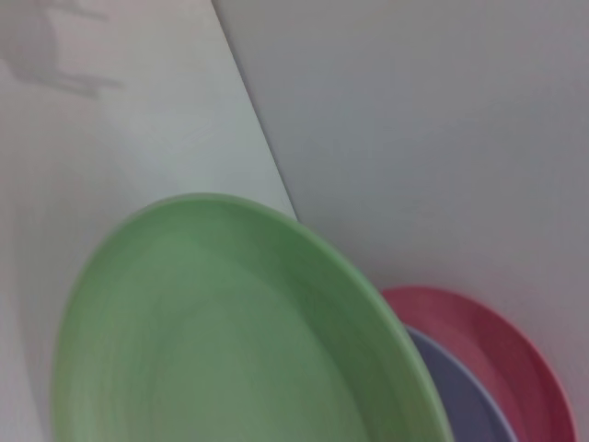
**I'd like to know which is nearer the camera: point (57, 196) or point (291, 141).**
Point (57, 196).

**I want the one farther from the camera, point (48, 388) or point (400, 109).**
Point (400, 109).

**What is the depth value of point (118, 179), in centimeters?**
44.7 centimetres.

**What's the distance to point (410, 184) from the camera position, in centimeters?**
47.3 centimetres.

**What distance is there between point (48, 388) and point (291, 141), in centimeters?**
32.4 centimetres.

